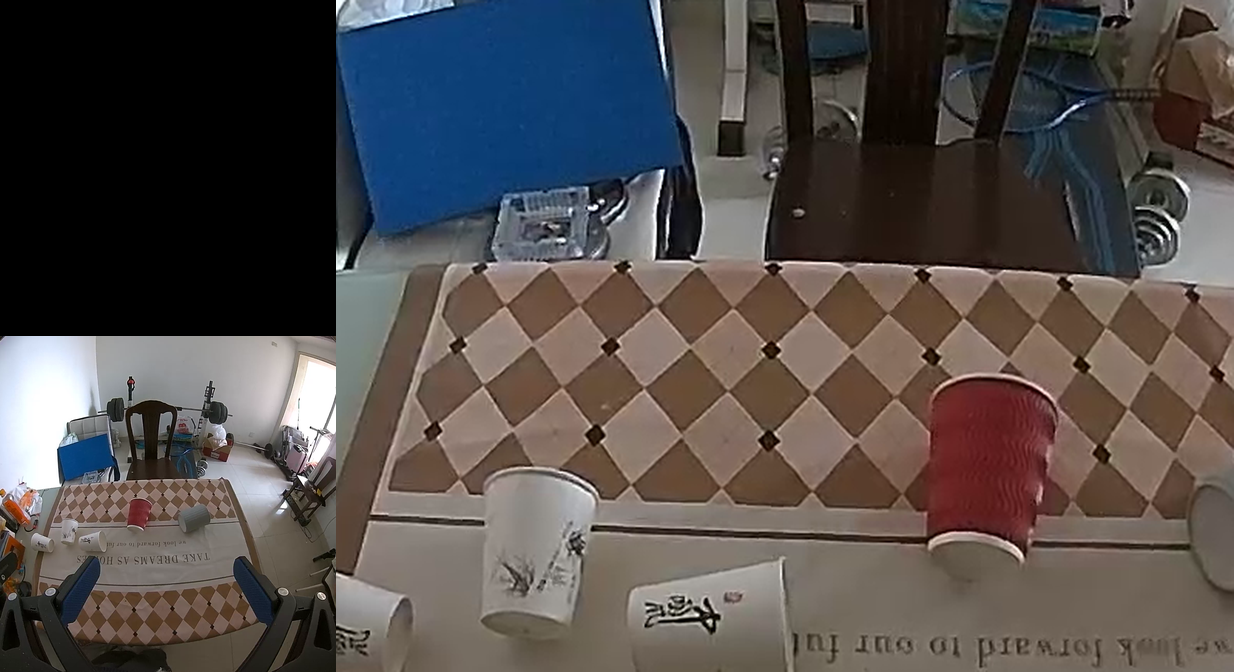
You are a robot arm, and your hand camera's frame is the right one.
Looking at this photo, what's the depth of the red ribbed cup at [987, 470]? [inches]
21.6 in

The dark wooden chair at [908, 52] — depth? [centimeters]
123.7 cm

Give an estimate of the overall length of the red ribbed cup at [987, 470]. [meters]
0.126 m

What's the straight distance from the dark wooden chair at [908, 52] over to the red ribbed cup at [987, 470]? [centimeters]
93.1 cm

